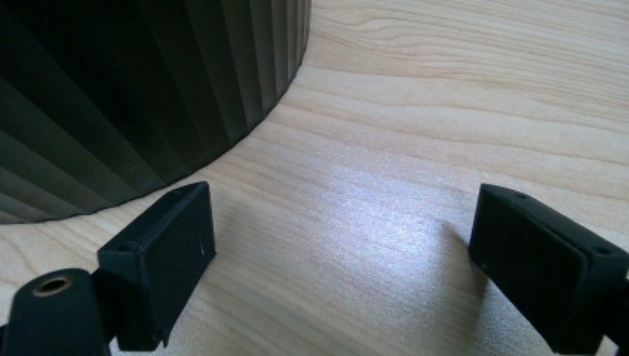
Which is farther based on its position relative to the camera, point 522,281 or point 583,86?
point 583,86

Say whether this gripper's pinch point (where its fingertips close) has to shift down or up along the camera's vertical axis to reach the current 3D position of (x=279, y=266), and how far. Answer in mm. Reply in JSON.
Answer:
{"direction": "down", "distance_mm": 20}

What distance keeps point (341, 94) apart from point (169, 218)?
0.088 metres

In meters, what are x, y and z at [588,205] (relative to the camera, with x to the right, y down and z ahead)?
(0.093, 0.009, 0.108)

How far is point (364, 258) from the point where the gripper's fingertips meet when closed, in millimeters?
23

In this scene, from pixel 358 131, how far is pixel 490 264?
0.211ft

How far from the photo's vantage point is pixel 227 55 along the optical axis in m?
0.087

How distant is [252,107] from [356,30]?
0.072 metres

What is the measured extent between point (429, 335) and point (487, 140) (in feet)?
0.243

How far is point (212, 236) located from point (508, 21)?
6.50 inches

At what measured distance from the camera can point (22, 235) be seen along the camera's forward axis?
103 millimetres

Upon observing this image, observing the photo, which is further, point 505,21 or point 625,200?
point 505,21

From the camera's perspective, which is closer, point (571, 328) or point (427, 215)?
point (571, 328)

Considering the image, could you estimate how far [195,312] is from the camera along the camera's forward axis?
3.63 inches

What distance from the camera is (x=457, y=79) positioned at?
136 mm

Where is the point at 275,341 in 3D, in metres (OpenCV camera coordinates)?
(-0.011, 0.045, 0.088)

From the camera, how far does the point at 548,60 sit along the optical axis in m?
0.142

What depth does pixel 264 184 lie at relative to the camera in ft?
0.366

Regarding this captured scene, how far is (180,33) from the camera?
0.235 ft

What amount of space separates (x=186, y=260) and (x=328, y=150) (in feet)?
0.209

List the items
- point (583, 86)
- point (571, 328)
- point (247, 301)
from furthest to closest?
point (583, 86)
point (247, 301)
point (571, 328)

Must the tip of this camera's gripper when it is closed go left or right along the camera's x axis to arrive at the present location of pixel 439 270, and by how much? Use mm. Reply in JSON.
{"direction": "right", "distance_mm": 29}

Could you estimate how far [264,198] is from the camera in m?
0.109

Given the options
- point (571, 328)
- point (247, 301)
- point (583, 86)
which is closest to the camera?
point (571, 328)

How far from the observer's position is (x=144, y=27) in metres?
0.065

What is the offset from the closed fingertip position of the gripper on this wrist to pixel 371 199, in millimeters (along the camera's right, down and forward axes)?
(11, 1, -3)

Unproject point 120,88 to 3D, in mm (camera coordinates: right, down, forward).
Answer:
(-43, -20, 71)
